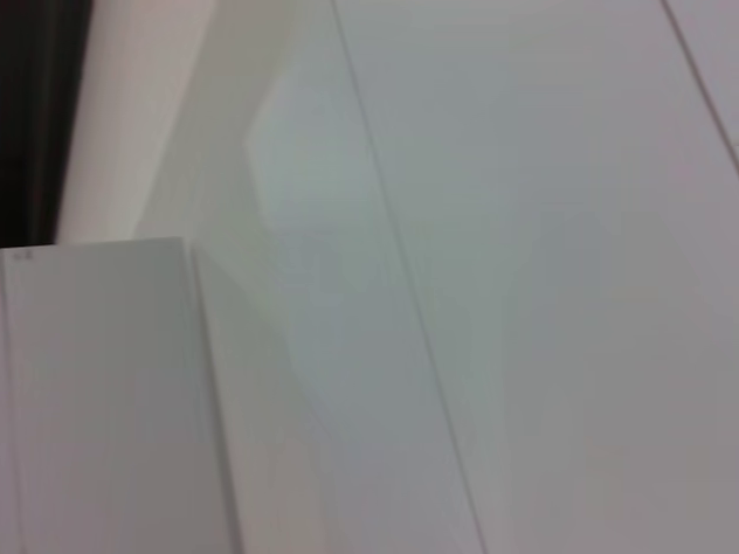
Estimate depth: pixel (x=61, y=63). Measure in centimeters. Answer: 274.4
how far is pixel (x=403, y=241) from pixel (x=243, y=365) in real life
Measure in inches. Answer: 22.8
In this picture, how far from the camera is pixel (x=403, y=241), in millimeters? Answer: 742
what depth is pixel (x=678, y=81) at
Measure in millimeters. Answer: 455
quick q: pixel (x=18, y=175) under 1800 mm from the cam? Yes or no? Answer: No
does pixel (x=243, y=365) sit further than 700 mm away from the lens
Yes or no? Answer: Yes
